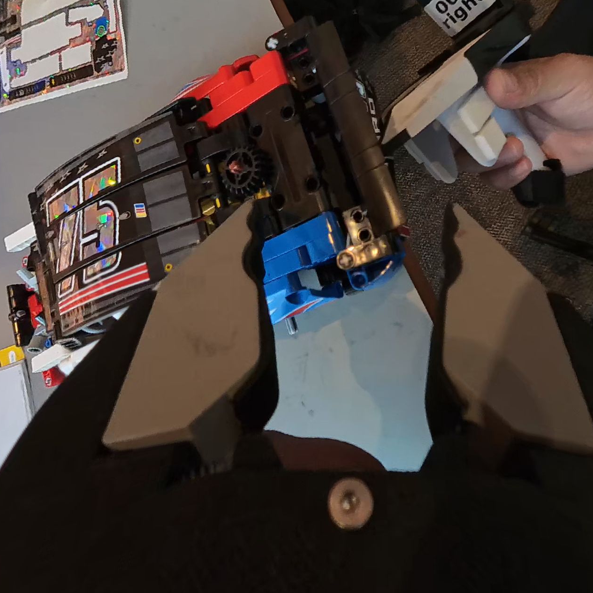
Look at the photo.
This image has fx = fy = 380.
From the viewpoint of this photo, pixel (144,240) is 16.6 cm away.
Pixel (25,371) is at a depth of 33.7 cm.
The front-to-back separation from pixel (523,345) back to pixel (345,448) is 12.8 cm.
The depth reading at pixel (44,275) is 20.3 cm.
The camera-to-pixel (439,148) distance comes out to 20.6 cm.
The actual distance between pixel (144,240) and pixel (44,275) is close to 7.0 cm.
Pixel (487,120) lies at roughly 18.2 cm from the camera.
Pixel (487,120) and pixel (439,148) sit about 3.2 cm from each other.
